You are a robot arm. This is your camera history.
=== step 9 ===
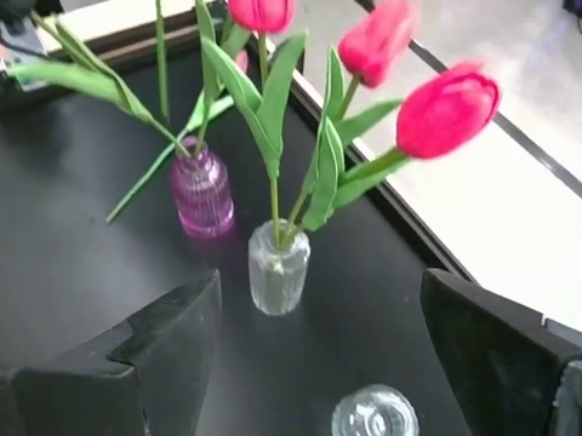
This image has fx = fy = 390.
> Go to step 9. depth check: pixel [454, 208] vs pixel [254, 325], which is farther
pixel [454, 208]
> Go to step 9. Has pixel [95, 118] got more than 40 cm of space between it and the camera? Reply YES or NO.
YES
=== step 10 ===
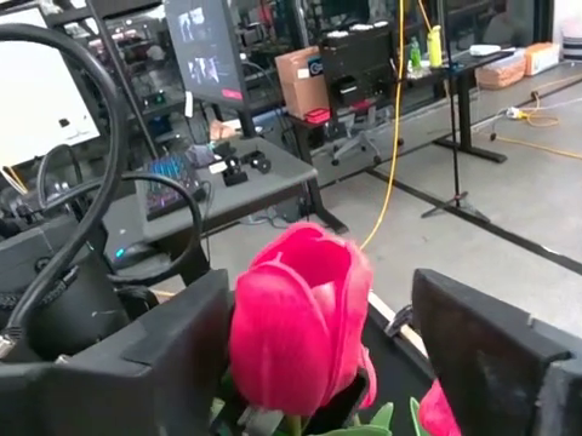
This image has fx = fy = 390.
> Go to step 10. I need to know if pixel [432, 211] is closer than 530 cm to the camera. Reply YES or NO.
YES
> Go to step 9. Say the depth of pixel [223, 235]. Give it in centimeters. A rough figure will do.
roughly 47 cm
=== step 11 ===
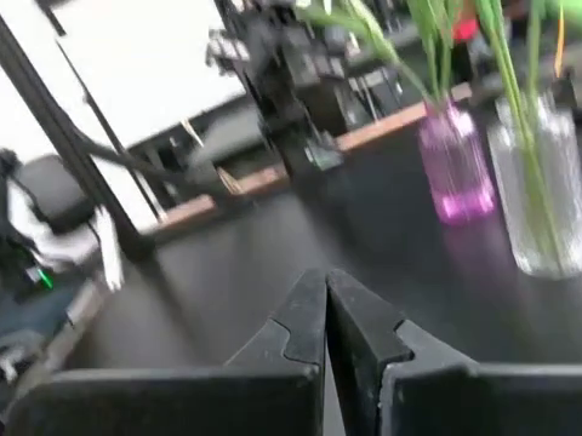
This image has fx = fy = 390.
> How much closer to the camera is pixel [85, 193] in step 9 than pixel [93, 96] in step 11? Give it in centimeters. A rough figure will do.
267 cm
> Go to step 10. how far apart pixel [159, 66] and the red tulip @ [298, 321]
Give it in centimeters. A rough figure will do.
roughly 361 cm
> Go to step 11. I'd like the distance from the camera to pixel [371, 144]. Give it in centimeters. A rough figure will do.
roughly 78 cm
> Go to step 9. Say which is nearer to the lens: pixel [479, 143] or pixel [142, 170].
pixel [142, 170]
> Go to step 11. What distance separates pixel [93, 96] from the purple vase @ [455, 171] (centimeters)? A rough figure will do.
roughly 340 cm
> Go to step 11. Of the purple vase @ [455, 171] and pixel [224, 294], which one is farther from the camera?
pixel [224, 294]
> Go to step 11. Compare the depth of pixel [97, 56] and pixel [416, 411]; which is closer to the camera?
pixel [416, 411]
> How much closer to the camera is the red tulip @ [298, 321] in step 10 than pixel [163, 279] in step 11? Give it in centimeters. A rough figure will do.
54 cm
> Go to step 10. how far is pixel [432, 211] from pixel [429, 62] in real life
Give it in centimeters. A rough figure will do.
roughly 104 cm
